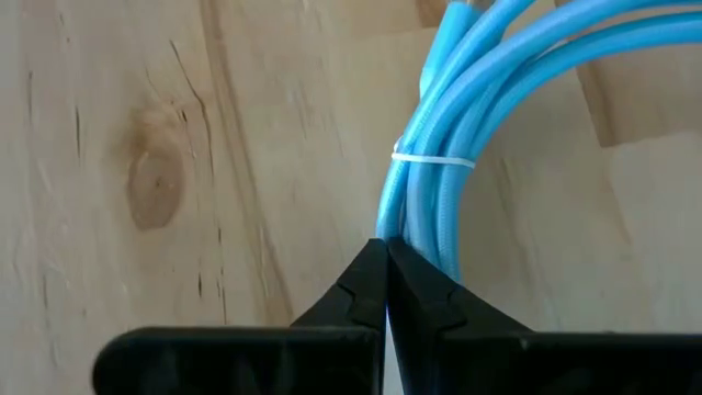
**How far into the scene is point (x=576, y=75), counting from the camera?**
About 11.7 cm

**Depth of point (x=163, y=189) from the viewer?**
About 9.8 cm

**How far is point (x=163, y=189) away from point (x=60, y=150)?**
About 2.9 cm

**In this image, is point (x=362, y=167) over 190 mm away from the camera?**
Nope

